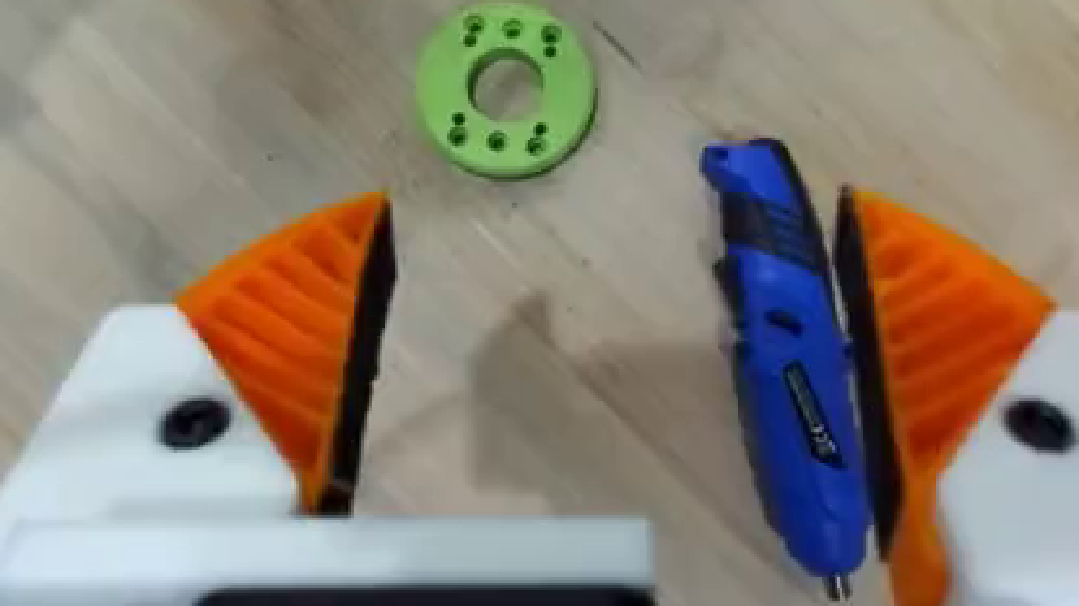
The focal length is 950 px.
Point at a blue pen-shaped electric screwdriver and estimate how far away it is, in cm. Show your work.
Location: (770, 271)
Edge pixels: (751, 140), (833, 596)
Size in the image = √((833 − 751)² + (596 − 140)²) = 463 px
True size ≈ 21.5 cm
Distance from the camera = focal length × true size / size in the image = 950 × 21.5 / 463 = 44.1 cm
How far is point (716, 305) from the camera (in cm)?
47.7
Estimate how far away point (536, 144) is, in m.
0.470
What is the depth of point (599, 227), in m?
0.480
